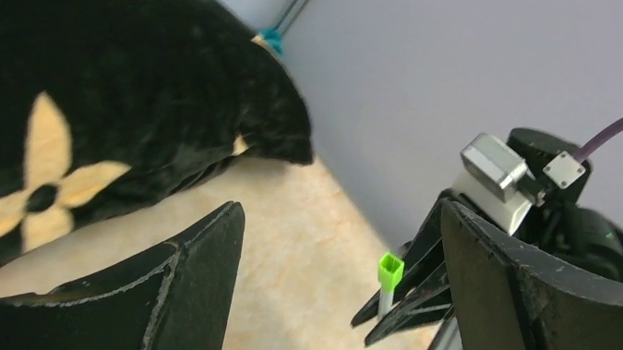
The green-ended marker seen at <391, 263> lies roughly 5 inches from the fingertips.
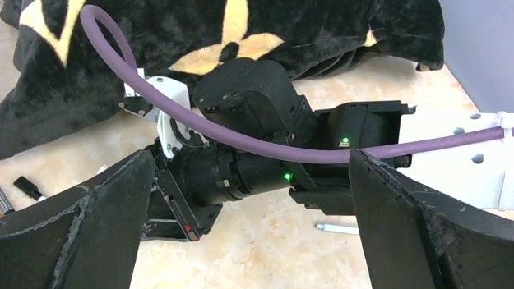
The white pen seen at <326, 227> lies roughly 15 inches from the fingertips.
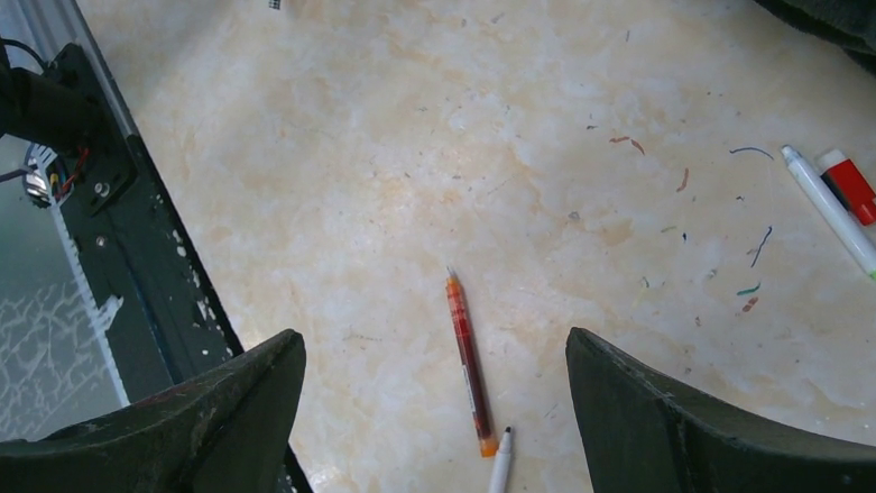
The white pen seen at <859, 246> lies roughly 9 inches from the fingertips.
